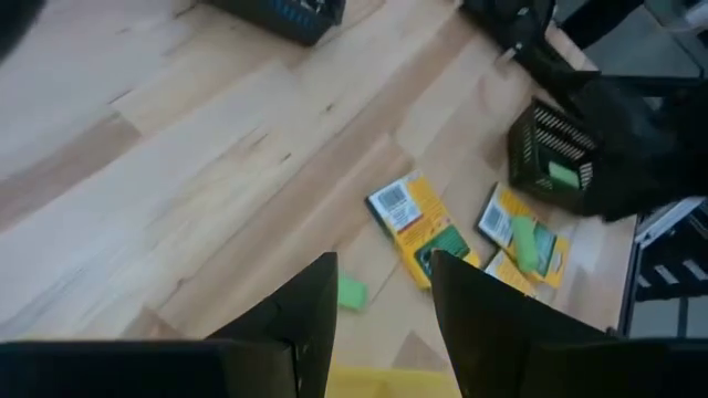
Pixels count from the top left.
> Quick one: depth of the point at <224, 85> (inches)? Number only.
12.4
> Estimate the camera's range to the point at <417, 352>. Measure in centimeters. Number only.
30.4
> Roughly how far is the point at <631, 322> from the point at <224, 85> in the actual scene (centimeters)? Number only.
54.0
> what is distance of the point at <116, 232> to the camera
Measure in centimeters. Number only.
24.2
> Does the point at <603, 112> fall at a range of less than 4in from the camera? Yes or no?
No.
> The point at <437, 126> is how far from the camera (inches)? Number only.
16.4
